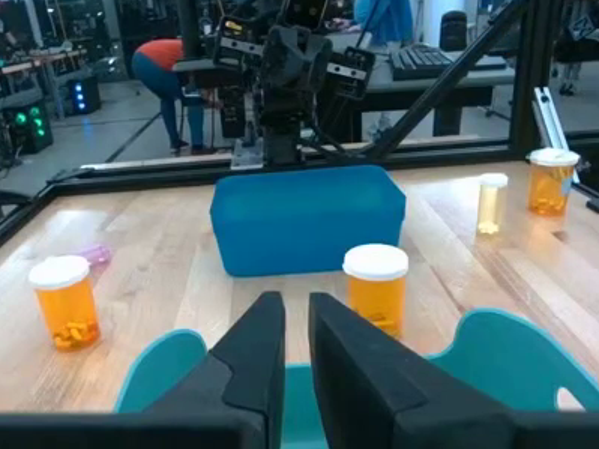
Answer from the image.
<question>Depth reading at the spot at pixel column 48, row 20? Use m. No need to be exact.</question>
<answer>around 4.8 m</answer>
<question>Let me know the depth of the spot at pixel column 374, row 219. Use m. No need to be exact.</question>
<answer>around 0.5 m</answer>
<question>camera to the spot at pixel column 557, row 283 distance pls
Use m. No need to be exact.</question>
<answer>around 0.4 m</answer>
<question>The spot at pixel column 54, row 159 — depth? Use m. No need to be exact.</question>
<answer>around 4.2 m</answer>
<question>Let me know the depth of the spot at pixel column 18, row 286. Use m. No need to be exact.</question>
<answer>around 0.5 m</answer>
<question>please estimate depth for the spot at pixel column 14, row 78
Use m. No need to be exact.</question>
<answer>around 4.6 m</answer>
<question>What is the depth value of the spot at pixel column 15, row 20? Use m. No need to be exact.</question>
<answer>around 4.5 m</answer>
